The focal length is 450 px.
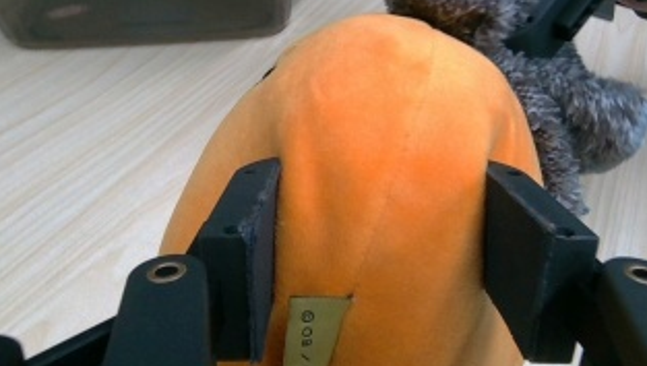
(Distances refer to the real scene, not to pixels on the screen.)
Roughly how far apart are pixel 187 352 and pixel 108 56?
0.994 feet

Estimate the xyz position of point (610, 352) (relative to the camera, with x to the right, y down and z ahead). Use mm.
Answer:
(38, 23, 59)

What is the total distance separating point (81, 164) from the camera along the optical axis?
0.797ft

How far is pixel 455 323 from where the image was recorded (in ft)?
0.27

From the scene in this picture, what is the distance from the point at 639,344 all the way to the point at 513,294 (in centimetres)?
2.5

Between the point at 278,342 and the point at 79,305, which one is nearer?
the point at 278,342

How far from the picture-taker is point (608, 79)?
13.4 centimetres

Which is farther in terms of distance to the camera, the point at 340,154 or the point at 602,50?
the point at 602,50

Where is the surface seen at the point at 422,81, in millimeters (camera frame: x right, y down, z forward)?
(20, -20, 87)

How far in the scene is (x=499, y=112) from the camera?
9.3 centimetres

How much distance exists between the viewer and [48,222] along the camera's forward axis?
8.62 inches

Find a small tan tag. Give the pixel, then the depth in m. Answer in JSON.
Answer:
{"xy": [315, 342], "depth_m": 0.082}

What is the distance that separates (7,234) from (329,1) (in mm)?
281

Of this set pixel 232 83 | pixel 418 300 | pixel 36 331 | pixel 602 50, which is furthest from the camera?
pixel 602 50

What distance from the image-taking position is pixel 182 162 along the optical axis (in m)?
0.25

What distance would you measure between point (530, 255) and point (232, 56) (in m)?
0.28

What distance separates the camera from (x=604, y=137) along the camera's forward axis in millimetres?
129

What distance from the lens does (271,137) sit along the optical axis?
3.72 inches
